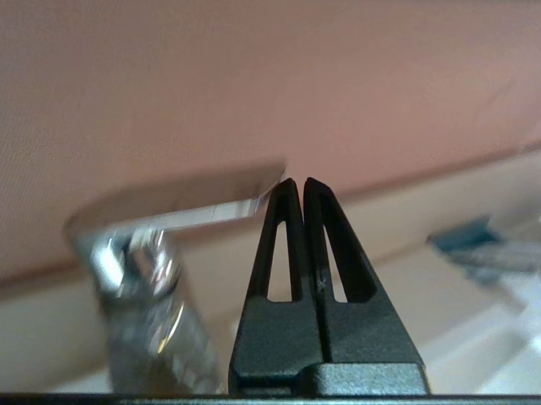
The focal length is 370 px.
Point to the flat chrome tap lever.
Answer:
[177,197]

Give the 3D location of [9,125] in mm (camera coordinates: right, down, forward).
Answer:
(-122, -36, 167)

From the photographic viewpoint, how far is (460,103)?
30.8 centimetres

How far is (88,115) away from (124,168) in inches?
1.41

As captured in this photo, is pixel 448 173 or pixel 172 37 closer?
pixel 172 37

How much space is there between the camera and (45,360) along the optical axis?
0.239 m

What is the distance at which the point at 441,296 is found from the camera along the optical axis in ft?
1.096

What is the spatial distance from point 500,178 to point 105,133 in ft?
1.309

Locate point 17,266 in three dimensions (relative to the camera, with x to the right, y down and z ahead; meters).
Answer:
(-0.147, 0.037, 0.206)

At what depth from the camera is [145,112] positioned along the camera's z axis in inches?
7.58

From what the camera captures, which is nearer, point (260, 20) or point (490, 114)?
point (260, 20)

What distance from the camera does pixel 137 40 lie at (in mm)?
171

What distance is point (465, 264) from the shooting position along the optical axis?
387mm

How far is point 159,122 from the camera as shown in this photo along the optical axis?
19.9 cm

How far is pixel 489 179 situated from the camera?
38.8cm

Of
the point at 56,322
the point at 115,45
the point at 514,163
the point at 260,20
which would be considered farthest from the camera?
the point at 514,163

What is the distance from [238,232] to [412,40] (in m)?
0.180

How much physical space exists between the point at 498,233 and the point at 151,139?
1.498 ft
